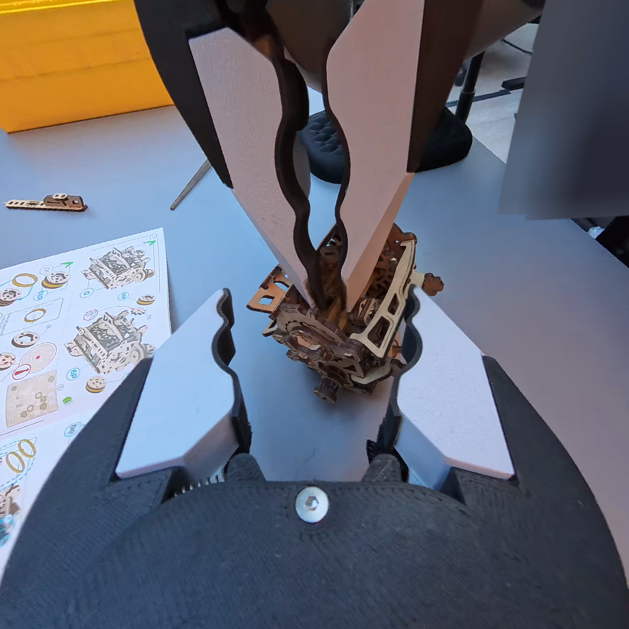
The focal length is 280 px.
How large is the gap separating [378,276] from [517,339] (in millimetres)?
120

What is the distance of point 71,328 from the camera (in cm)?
19.9

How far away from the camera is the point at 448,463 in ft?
0.197

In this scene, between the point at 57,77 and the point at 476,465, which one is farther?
the point at 57,77

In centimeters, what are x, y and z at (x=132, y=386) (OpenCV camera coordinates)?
(-5.1, 2.0, 8.0)

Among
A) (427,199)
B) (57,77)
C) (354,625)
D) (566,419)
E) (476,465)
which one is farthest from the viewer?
(57,77)

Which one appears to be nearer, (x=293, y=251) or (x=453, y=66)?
(x=453, y=66)

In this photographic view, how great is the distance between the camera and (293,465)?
0.153 m

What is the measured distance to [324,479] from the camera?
149 mm

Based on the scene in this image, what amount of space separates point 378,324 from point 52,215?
333 mm

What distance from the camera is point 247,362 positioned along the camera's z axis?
18.5cm

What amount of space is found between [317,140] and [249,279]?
0.180m

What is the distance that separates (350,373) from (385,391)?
0.144 ft

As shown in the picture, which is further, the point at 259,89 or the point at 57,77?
the point at 57,77

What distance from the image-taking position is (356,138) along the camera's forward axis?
8.4 centimetres

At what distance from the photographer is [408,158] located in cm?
8.4

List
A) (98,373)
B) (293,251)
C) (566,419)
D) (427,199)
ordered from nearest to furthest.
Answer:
(293,251) → (566,419) → (98,373) → (427,199)

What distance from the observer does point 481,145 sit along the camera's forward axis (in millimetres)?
304

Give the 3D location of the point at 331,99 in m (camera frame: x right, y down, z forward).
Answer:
(0.005, -0.063, 0.080)

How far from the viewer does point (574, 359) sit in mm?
176

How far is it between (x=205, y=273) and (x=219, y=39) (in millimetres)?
166

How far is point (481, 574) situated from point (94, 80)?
52.2 cm

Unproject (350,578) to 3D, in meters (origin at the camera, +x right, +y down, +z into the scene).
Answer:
(0.005, 0.040, 0.042)
